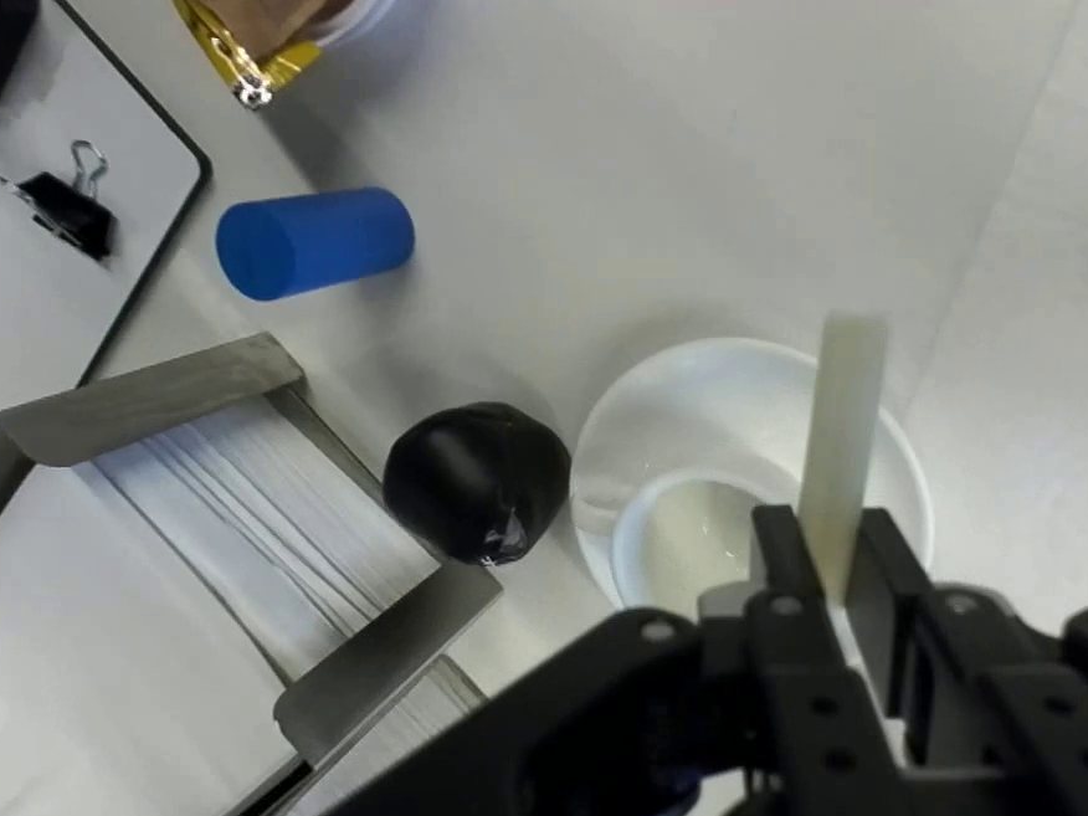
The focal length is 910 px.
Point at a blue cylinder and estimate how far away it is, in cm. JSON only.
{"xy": [301, 244], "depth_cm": 27.6}
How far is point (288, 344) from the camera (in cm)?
36.5
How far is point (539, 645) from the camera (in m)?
0.373
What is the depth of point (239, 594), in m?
0.299
